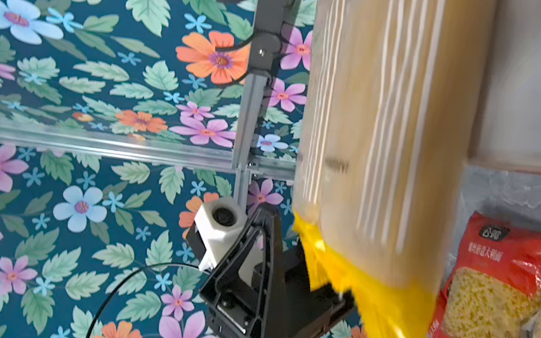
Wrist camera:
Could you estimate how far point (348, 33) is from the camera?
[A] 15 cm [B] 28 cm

A

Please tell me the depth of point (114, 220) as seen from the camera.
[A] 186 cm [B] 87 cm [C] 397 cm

B

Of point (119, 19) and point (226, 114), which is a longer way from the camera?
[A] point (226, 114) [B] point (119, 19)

A

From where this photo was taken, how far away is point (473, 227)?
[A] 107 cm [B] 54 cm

B

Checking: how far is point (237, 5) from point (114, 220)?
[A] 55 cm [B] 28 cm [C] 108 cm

A

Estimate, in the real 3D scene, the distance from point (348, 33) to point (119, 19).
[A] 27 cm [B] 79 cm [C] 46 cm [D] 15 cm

C

